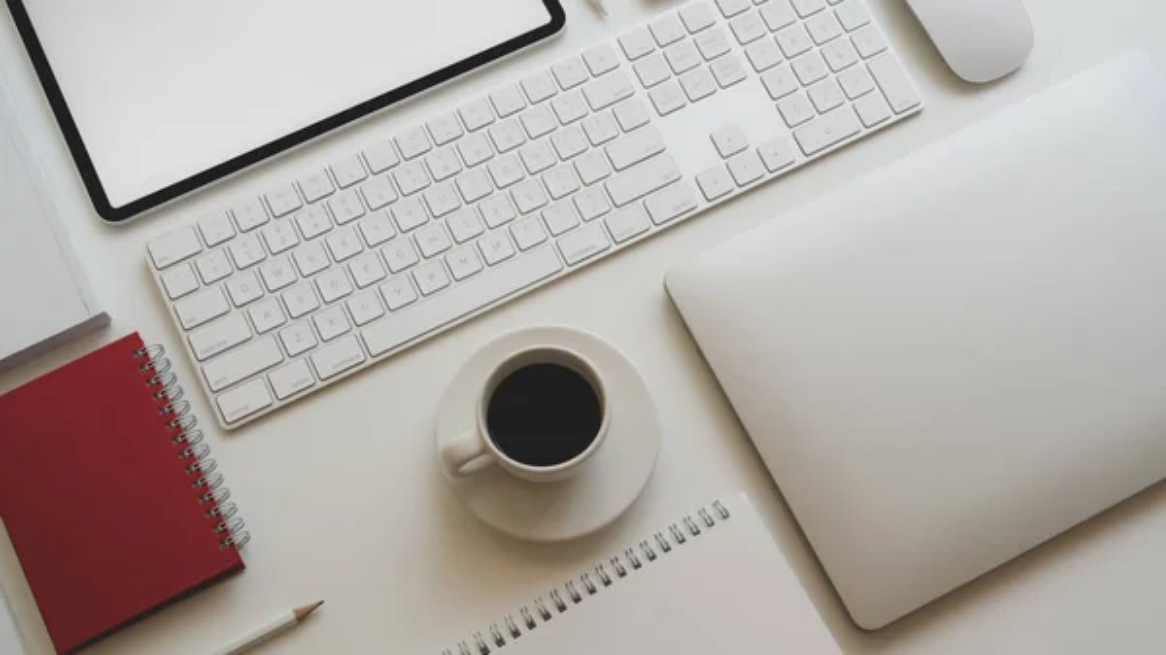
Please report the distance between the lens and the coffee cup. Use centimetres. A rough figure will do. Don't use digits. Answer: eighty-four centimetres
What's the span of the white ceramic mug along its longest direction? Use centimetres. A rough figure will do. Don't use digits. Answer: nine centimetres
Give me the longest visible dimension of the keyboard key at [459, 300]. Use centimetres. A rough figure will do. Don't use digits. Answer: twelve centimetres
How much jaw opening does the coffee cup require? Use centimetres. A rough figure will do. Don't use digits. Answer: nine centimetres
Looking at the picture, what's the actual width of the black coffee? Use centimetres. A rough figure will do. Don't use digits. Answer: six centimetres
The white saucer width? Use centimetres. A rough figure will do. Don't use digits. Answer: twelve centimetres
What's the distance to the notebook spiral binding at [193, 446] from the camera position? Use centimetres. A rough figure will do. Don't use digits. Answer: eighty-nine centimetres
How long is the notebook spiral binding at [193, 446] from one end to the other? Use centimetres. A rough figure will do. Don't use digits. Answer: twelve centimetres
